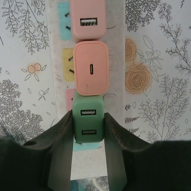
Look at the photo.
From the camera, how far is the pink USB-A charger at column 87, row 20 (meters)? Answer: 0.110 m.
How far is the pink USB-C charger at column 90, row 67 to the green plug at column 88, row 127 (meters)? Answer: 0.048 m.
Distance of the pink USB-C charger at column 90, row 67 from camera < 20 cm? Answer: Yes.
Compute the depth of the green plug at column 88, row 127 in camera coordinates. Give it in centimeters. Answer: 12.8 cm.
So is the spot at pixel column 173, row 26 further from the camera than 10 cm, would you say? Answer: Yes.
